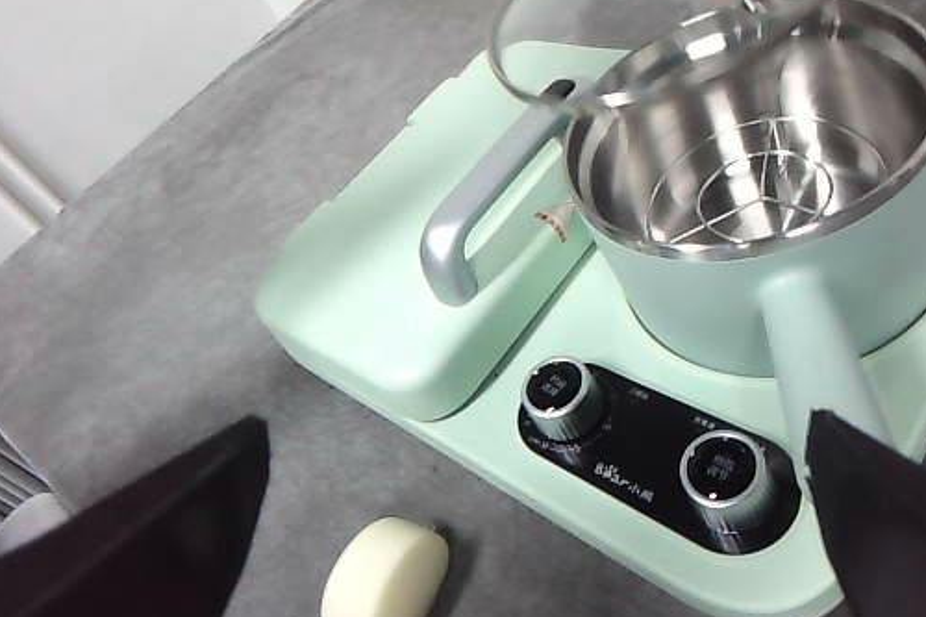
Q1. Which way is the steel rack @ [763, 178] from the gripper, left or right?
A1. Right

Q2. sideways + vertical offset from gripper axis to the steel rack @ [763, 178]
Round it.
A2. Right 0.09 m, then down 0.03 m

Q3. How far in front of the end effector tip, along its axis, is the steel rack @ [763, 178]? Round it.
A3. 0.23 m

